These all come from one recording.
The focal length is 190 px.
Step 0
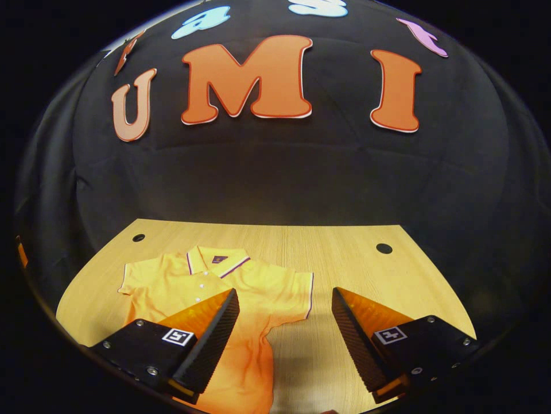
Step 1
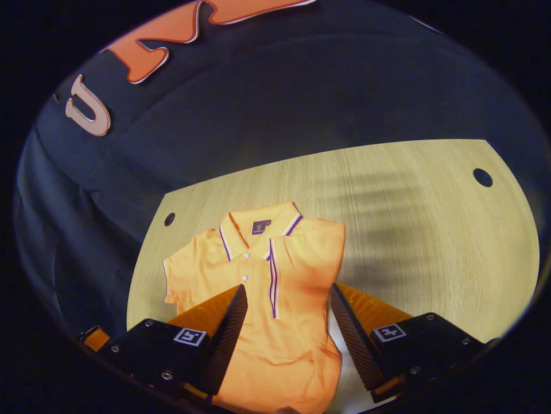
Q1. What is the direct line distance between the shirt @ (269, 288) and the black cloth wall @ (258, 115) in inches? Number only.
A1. 13.2

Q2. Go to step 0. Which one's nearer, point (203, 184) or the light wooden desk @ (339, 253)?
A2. light wooden desk @ (339, 253)

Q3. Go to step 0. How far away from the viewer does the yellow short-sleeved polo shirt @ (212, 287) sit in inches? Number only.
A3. 13.3

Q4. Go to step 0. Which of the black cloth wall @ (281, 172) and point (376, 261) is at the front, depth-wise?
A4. point (376, 261)

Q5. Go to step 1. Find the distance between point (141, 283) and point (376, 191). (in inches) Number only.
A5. 26.9

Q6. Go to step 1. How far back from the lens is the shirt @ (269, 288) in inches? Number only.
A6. 10.0

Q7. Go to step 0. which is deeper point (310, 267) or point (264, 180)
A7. point (264, 180)

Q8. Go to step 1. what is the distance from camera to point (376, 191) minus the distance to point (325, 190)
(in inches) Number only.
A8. -2.0

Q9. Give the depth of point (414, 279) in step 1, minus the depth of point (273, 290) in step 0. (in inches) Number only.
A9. -6.4

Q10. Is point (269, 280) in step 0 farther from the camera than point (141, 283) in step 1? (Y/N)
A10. N

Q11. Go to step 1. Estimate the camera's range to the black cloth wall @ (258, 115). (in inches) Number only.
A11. 11.9

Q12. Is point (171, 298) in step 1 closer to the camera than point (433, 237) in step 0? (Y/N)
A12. Y

